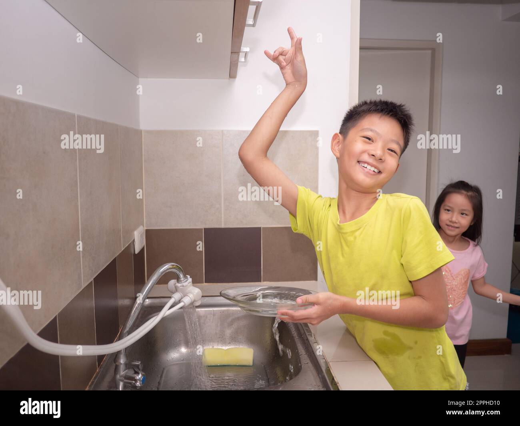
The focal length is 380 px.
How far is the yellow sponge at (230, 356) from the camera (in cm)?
105.8
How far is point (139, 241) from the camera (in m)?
1.21
